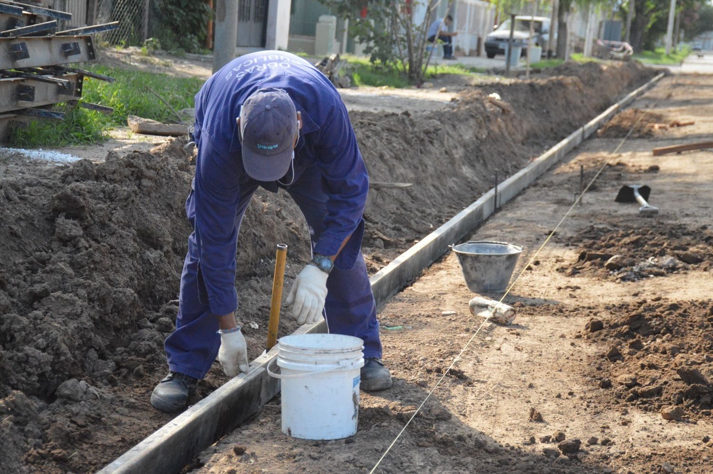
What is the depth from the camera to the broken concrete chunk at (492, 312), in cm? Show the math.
Edges: (468, 303), (515, 317)
True size across the line of sight ≈ 34.4 cm
Size in the image = sqrt((515 - 468)^2 + (317 - 303)^2) = 49 px
Focal length ≈ 780 px
Depth = focal length * true size / size in the image = 780 * 34.4 / 49 = 547.6 cm
